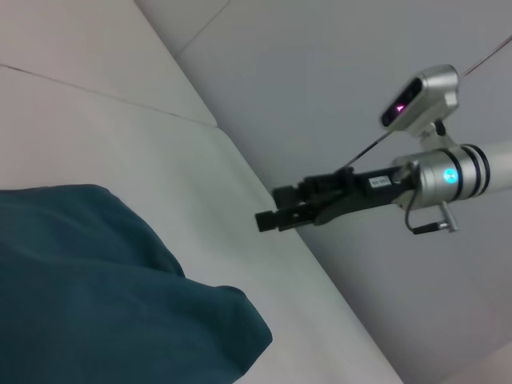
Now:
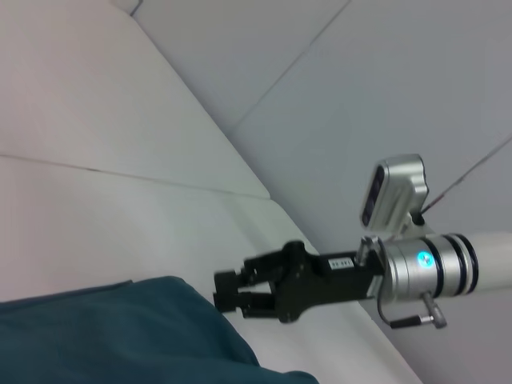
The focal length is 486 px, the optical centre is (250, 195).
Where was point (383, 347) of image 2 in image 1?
[317, 279]
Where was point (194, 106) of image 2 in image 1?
[140, 21]
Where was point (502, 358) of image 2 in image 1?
[430, 294]
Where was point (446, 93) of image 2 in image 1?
[403, 26]
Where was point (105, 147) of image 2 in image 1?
[26, 42]
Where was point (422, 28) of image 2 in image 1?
out of view
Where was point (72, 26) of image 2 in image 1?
out of view
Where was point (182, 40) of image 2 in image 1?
out of view
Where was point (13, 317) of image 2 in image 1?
out of view
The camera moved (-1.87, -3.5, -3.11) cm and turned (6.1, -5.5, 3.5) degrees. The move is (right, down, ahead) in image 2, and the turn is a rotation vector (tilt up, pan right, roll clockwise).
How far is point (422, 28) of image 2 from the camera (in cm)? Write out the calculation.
Match in image 1: out of view, so can't triangulate
Estimated depth ≈ 87.6 cm
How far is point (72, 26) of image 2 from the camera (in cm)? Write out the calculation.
Match in image 1: out of view, so can't triangulate
Estimated depth ≈ 82.8 cm
